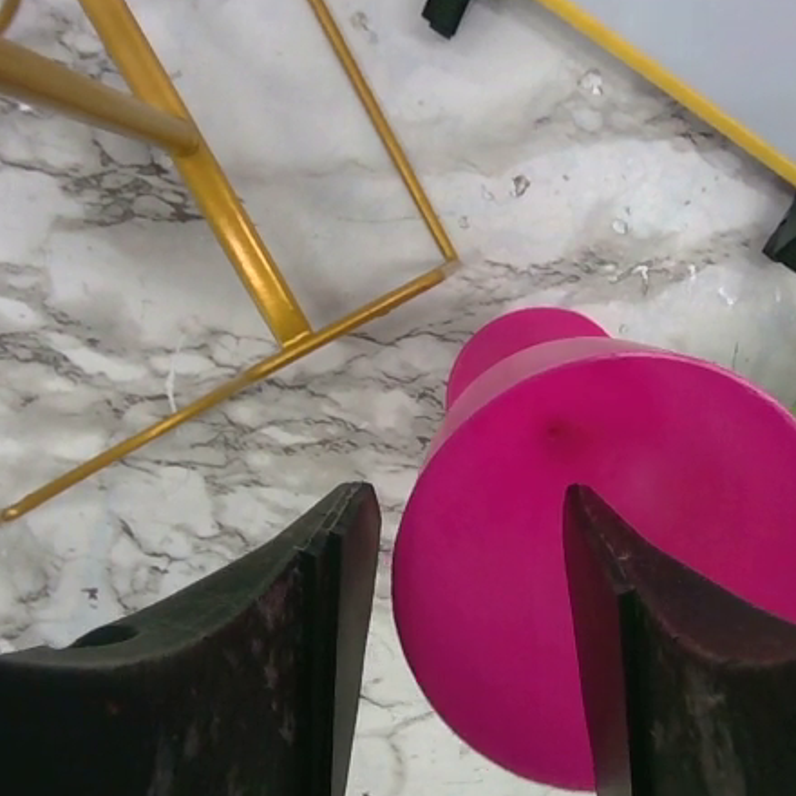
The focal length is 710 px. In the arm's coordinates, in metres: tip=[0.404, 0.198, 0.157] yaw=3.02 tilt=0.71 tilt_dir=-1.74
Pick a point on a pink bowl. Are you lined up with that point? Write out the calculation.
Pink bowl: at (702, 462)
Going straight down, the gripper lands at: (466, 505)
Error right in the image: about 0.048 m
Error up in the image: about 0.009 m
Image right, in the arm's axes = (cos(yaw), sin(yaw)) = (cos(3.02), sin(3.02)) = (-0.993, 0.121)
Image up, in the arm's axes = (-sin(yaw), cos(yaw)) = (-0.121, -0.993)
Move = error right * image right + error up * image up = 0.048 * (-0.993, 0.121) + 0.009 * (-0.121, -0.993) = (-0.049, -0.003) m
Target = tip + move = (0.404, 0.198) + (-0.049, -0.003) = (0.355, 0.195) m
Distance to move = sqrt((-0.049)^2 + (-0.003)^2) = 0.049 m
Lined up (within 0.02 m)? 0.049 >= 0.02, so no
